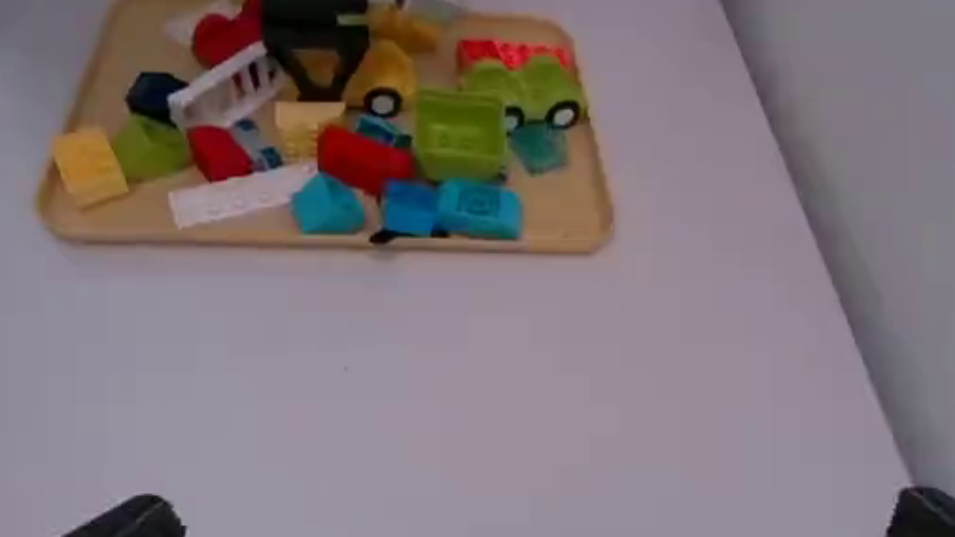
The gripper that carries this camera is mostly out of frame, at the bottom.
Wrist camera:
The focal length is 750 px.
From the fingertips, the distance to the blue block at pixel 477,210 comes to 416 mm.
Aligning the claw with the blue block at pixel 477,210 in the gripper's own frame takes 39 mm left and 116 mm down.
